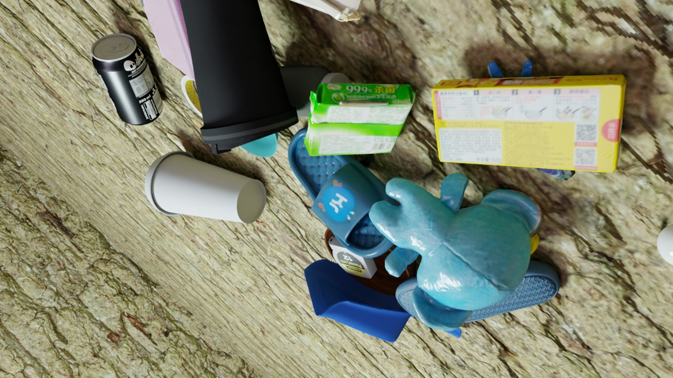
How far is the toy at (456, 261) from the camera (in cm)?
54.6
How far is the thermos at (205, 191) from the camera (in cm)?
92.0
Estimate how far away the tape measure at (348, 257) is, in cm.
68.6
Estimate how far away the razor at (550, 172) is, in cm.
46.3
